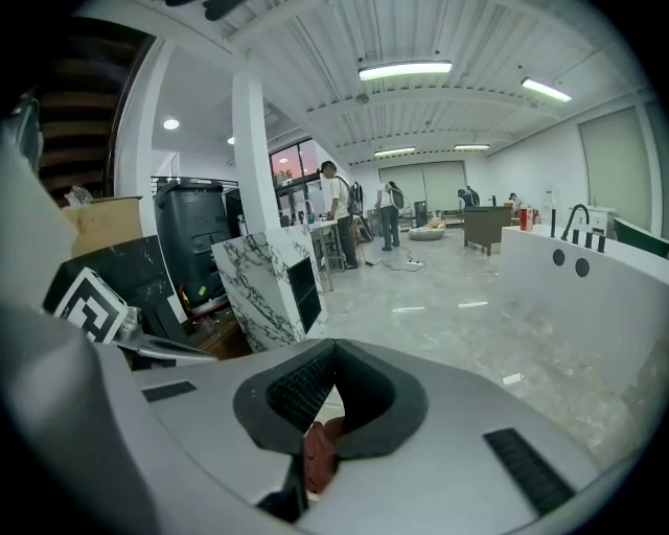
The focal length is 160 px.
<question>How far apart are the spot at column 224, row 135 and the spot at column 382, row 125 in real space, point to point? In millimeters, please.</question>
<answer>approximately 5246 mm</answer>
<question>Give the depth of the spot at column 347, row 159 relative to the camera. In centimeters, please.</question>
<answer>approximately 495.7 cm</answer>
